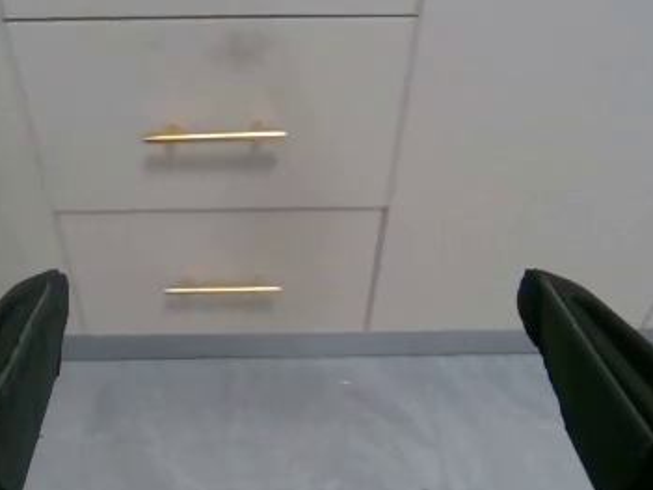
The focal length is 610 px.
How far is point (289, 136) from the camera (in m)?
0.691
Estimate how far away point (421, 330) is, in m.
0.912
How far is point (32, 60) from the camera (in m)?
0.629
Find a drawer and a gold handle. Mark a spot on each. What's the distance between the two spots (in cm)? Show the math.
Drawer: at (302, 77), depth ≈ 64.2 cm
Gold handle: at (252, 135), depth ≈ 66.8 cm
Offset across the image ≈ 7.7 cm
Depth offset = 66.8 − 64.2 = 2.6 cm
Distance = √(offset across the image² + depth offset²) = √(7.7² + 2.6²) = 8.1 cm
